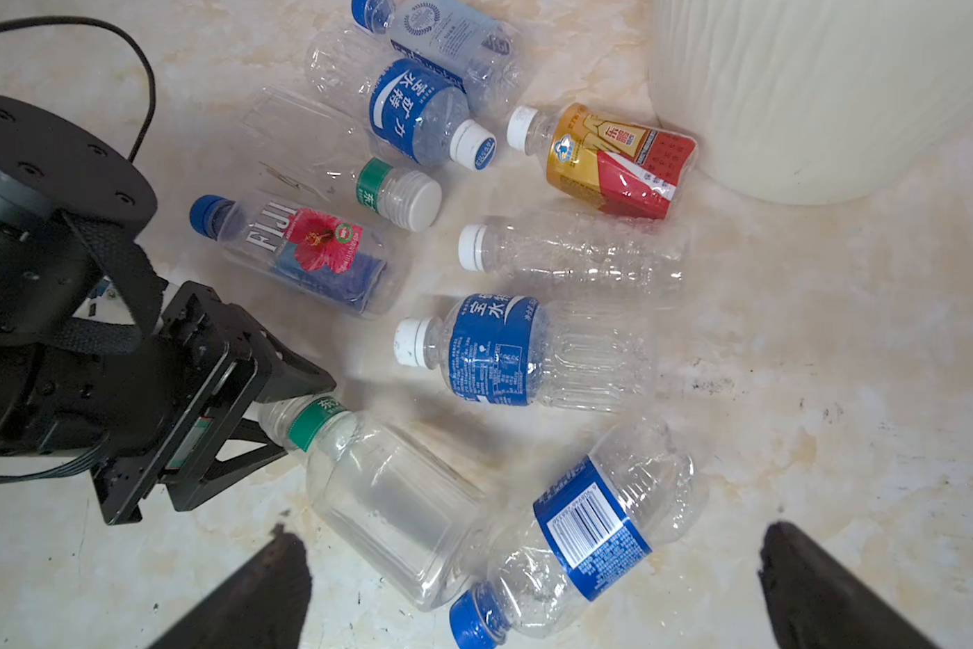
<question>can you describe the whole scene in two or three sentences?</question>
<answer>A number of clear plastic bottles with different labels and caps lie on a beige marbled floor. A black robot gripper on the left is at the neck of one with a green band, and a large cream ribbed container stands at the top right. Dark blurry shapes, probably the camera-side gripper's fingers, poke in at the bottom corners.</answer>
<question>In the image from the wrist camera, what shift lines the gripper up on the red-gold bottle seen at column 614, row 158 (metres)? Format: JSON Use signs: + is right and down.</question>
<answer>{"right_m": 0.057, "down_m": -0.018}</answer>
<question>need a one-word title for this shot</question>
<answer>Bottles</answer>
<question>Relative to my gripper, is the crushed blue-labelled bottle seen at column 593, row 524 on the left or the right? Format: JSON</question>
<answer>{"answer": "right"}</answer>
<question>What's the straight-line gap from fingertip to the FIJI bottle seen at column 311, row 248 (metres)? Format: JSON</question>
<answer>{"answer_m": 0.283}</answer>
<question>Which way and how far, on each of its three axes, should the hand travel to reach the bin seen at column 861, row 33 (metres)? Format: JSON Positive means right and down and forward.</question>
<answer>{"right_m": 0.144, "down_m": -0.087, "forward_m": 0.162}</answer>
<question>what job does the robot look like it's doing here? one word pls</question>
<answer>Sorting</answer>
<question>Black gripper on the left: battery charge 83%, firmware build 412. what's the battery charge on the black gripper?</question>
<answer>The black gripper's battery charge is 83%.</answer>
